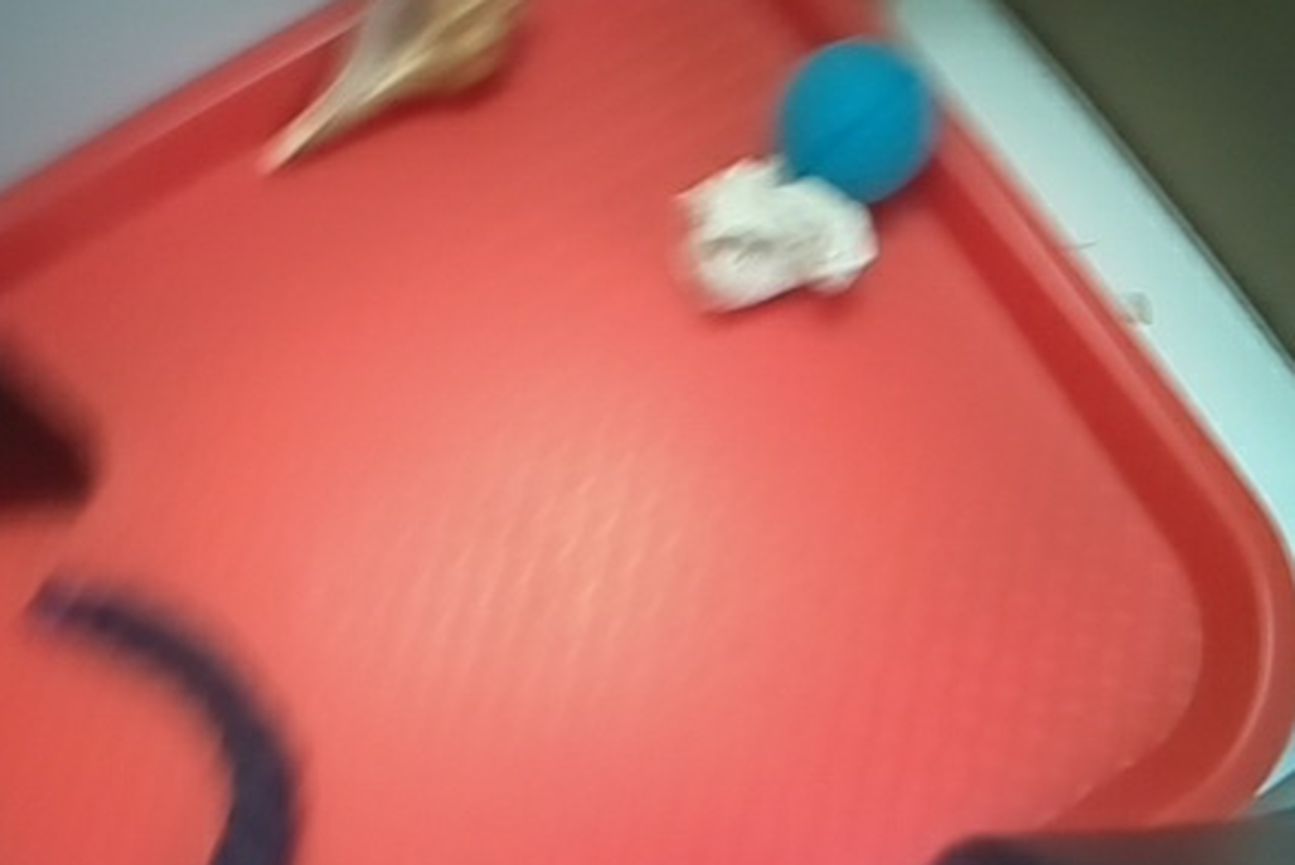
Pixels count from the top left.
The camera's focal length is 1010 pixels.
### Find the true width of the teal ball. I need it in mm.
About 38 mm across.

